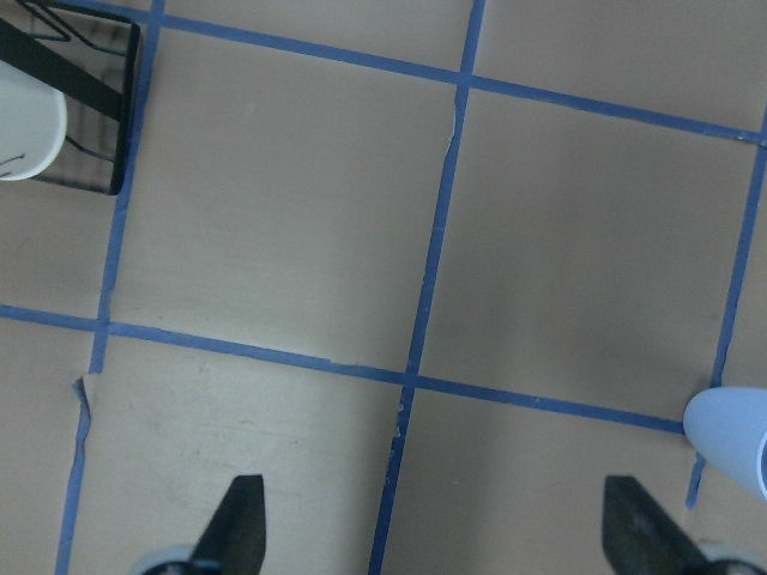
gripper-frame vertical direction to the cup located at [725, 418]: down
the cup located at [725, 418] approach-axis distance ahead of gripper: 22.2 centimetres
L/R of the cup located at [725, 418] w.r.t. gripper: right
